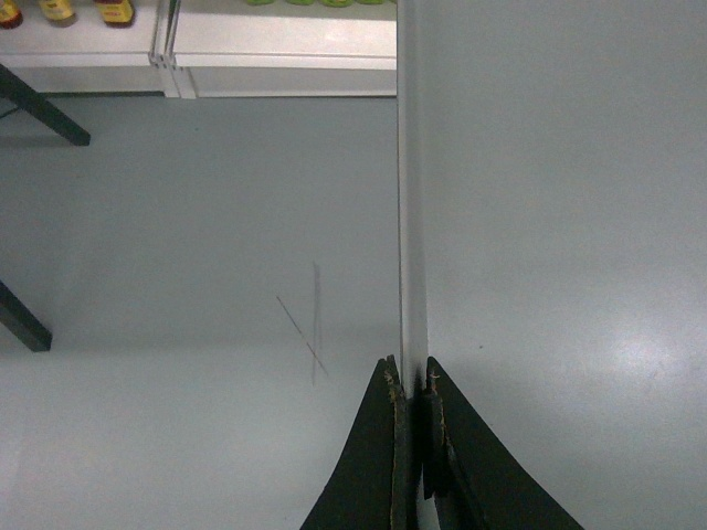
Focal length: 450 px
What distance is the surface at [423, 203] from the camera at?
4.9 in
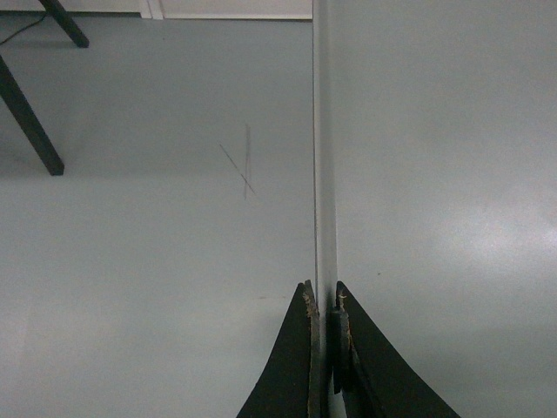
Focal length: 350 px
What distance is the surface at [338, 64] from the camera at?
5.3 in
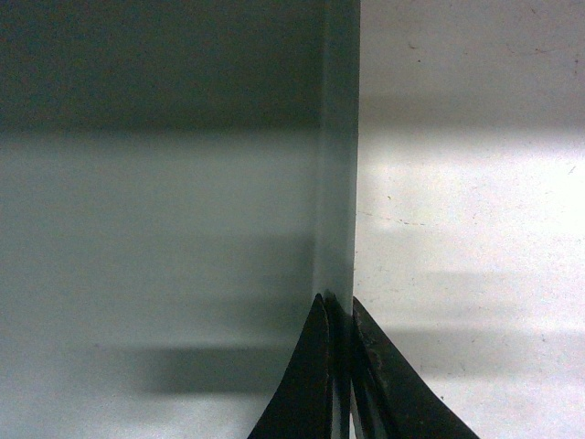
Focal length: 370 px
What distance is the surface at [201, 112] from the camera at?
4.5 in
